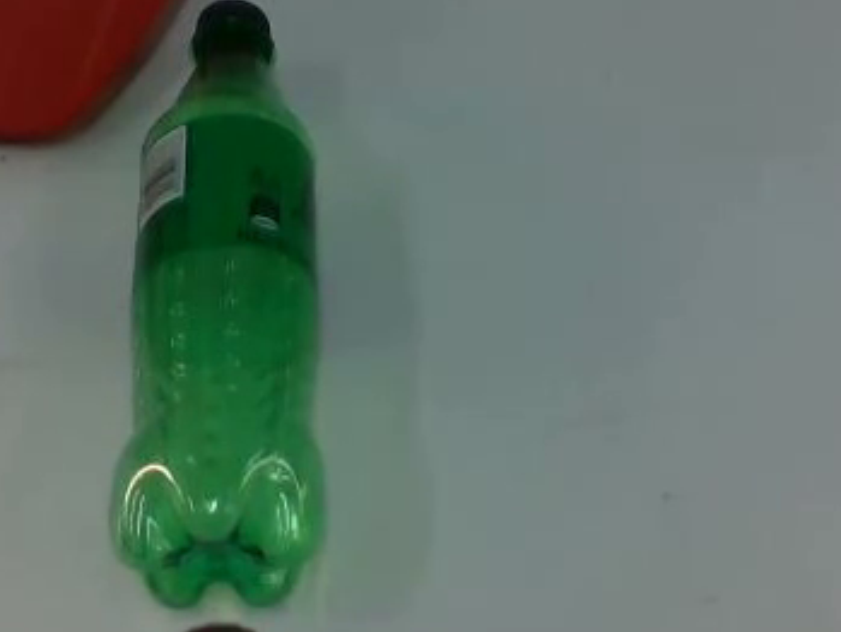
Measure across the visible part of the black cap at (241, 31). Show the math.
Actual span ≈ 2.8 cm
Edge pixels: (195, 33), (270, 30)
Apparent span = √((270 - 195)² + (33 - 30)²) = 75 px
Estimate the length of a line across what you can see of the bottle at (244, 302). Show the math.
Actual span ≈ 5.7 cm
Edge pixels: (133, 302), (316, 302)
Apparent span = 316 - 133 = 183 px
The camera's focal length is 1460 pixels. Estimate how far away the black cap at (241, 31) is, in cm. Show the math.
Depth = focal length × actual span / apparent span = 1460 × 2.8 / 75 = 54.5 cm
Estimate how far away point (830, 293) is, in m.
0.514
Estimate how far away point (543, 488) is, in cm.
46.4
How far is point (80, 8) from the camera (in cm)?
61.5
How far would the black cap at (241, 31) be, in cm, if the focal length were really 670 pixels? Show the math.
Depth = focal length × actual span / apparent span = 670 × 2.8 / 75 = 25.0 cm
